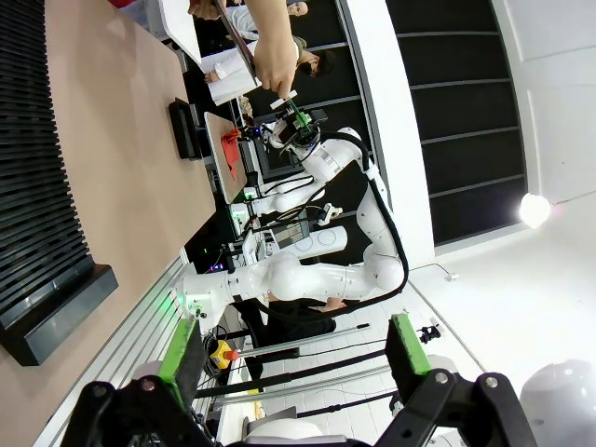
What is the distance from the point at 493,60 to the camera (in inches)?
170.89

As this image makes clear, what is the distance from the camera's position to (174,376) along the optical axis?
4.01 inches

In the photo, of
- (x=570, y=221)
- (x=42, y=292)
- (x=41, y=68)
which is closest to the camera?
(x=42, y=292)

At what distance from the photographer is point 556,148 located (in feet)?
13.027

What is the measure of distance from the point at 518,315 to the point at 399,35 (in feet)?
13.258

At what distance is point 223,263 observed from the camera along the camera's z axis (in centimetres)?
216.5

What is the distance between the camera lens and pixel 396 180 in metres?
4.587

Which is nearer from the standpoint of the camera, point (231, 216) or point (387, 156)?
point (231, 216)

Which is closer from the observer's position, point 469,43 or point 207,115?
point 207,115

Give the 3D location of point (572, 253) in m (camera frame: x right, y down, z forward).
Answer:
(4.111, 0.375, 3.841)

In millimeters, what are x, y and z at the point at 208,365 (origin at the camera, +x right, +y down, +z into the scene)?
(-306, 468, 1063)

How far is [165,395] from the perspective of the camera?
0.299 ft

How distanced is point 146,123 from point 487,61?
5.550m

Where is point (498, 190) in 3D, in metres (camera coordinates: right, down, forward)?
(3.368, -0.640, 4.937)

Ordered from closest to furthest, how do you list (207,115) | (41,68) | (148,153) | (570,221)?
1. (41,68)
2. (148,153)
3. (207,115)
4. (570,221)

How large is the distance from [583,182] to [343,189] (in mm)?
3682

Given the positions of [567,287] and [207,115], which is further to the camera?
[567,287]

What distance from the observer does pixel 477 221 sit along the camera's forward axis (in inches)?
198.79

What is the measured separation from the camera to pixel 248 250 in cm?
228.9

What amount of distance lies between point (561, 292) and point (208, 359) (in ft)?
13.835

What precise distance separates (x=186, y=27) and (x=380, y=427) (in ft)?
10.545

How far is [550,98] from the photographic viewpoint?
3.747m

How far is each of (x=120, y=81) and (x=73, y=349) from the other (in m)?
0.513
